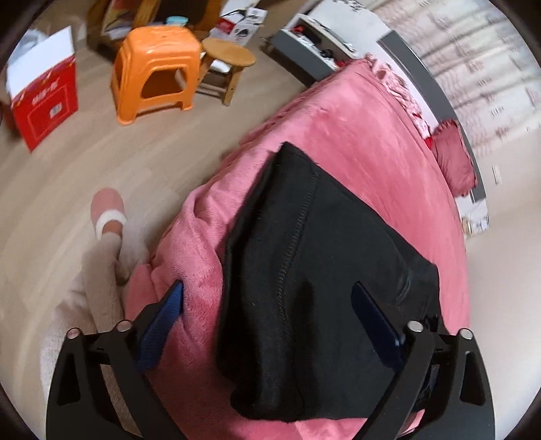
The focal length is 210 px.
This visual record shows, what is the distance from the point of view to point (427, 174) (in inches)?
24.53

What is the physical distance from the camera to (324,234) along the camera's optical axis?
16.5 centimetres

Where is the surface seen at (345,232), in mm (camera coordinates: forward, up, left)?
(179, -7, -66)

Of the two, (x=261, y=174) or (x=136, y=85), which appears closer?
(x=261, y=174)

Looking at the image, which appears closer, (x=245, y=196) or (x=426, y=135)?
(x=245, y=196)

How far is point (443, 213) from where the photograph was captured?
63.9 centimetres

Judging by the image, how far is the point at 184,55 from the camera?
443 millimetres

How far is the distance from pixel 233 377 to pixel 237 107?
3.252 ft

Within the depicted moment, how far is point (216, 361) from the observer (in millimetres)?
101

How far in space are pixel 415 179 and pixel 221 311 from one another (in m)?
0.572

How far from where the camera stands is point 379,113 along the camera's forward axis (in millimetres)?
485

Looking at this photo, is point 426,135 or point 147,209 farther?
point 426,135

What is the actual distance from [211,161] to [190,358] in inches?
27.34

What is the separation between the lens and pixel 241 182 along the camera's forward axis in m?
0.182

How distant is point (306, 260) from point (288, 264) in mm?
20

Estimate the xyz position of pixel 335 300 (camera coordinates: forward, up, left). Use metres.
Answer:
(0.149, -0.058, -0.050)

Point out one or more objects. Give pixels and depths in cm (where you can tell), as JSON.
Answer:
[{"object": "round wooden stool", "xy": [230, 58], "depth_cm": 60.3}, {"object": "red box", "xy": [44, 98]}, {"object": "orange plastic stool", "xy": [156, 68], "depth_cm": 41.4}]

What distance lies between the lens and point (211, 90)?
2.602 feet
